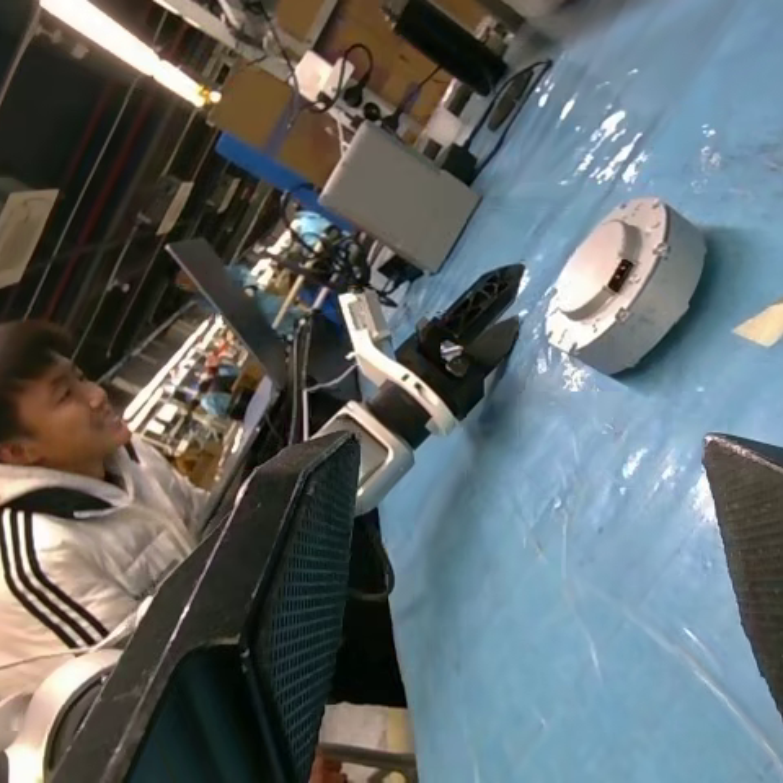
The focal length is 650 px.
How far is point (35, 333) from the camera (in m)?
0.967
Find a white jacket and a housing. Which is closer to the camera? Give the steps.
White jacket: pixel (61, 506), depth ≈ 95.9 cm
Housing: pixel (628, 287), depth ≈ 28.6 cm
Depths: 28.6 < 95.9
Closer to the camera: housing
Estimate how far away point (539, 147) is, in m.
0.680
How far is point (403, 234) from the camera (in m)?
0.799
